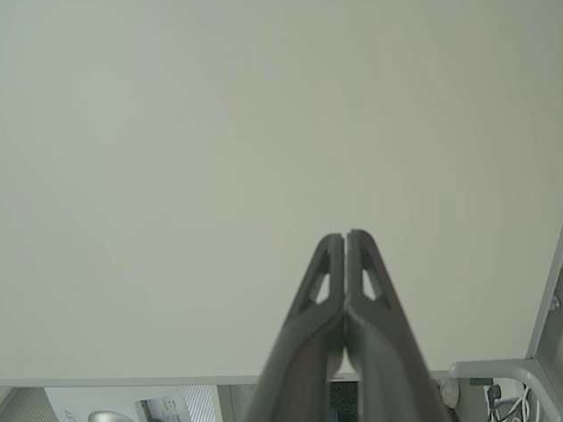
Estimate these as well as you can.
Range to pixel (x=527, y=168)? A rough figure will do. 0.68 m
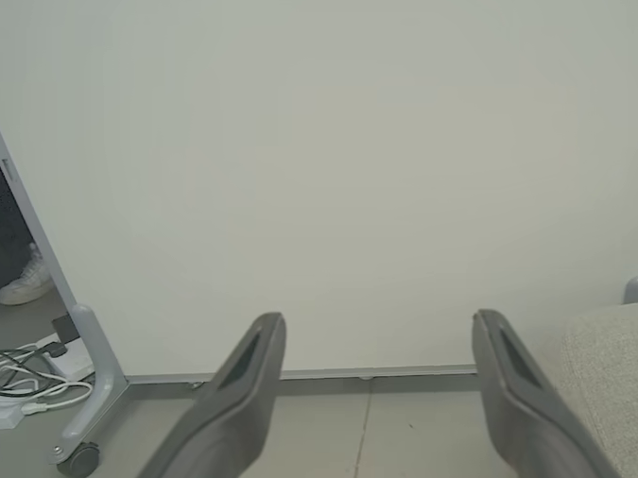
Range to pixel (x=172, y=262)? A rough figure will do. 0.79 m
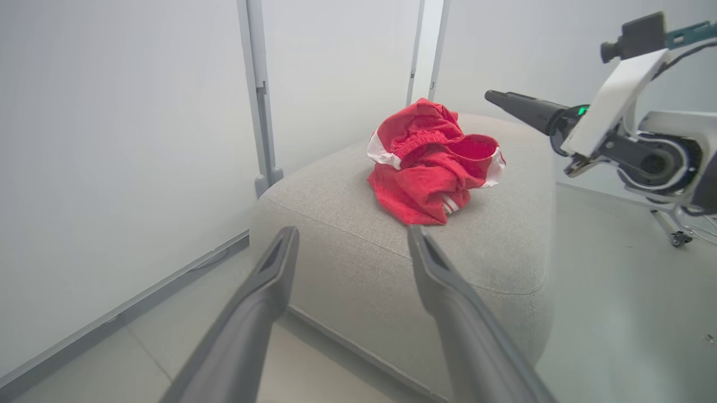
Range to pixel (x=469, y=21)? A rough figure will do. 1.19 m
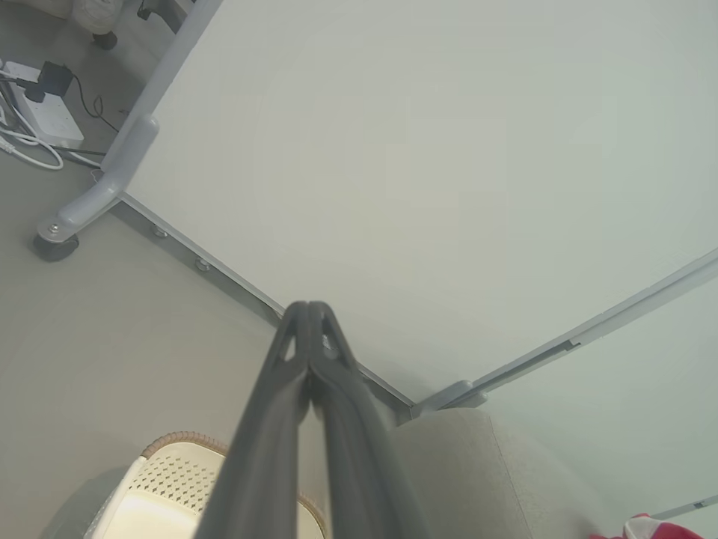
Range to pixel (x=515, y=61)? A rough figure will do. 0.56 m
